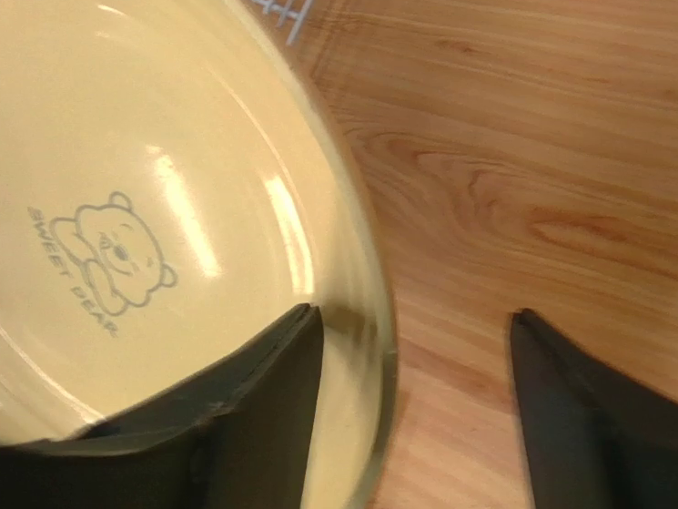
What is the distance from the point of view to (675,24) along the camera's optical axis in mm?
270

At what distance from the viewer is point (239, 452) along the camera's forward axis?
0.088 meters

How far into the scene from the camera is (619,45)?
28.4cm

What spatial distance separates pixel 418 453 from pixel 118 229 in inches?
8.52

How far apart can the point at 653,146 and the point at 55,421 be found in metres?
0.282

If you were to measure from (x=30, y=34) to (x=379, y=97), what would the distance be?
0.232m

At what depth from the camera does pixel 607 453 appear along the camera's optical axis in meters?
0.069

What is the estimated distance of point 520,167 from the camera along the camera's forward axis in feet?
1.012

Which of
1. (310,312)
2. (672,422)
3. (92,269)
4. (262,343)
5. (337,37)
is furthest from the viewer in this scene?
(337,37)

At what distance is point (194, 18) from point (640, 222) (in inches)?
8.96

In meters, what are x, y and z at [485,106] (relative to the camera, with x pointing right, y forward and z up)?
(0.083, 0.324, 0.084)

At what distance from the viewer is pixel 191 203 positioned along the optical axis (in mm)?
165

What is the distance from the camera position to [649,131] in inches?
10.72

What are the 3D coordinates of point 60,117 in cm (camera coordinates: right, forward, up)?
(-7.5, 17.0, 3.8)

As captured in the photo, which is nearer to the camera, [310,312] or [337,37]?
[310,312]

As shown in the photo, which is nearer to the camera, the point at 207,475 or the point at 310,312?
the point at 207,475

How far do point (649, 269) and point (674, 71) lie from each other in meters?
0.098

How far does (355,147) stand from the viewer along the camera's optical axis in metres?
0.371

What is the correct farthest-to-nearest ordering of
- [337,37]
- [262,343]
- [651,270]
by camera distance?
[337,37] → [651,270] → [262,343]

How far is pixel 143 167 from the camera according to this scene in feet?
0.548

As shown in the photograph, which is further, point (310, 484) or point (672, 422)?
point (310, 484)

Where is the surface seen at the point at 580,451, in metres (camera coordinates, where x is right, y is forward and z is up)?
(0.035, 0.082, -0.029)

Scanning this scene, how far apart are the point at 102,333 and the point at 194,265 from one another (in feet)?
0.166
